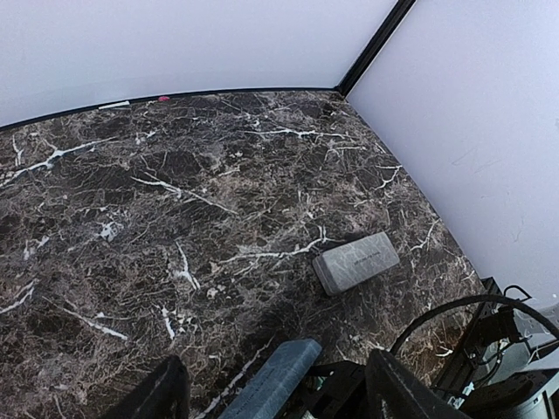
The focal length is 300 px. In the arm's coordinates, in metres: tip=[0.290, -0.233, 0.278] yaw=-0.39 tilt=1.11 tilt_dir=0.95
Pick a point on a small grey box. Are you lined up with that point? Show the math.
Small grey box: at (346, 265)
Going straight down, the gripper lands at: (180, 388)
Error right in the image ≈ 0.217 m
Error up in the image ≈ 0.182 m
Image right, in the arm's axes = (cos(yaw), sin(yaw)) = (cos(-0.39), sin(-0.39)) = (0.925, -0.380)
Image up, in the arm's axes = (-sin(yaw), cos(yaw)) = (0.380, 0.925)
Move = error right × image right + error up × image up = 0.217 × (0.925, -0.380) + 0.182 × (0.380, 0.925) = (0.270, 0.086) m
Target = tip + move = (0.290, -0.233) + (0.270, 0.086) = (0.560, -0.147) m
Length of the move = √(0.270² + 0.086²) = 0.283 m
Lined up (within 0.02 m)? 0.283 ≥ 0.02, so no
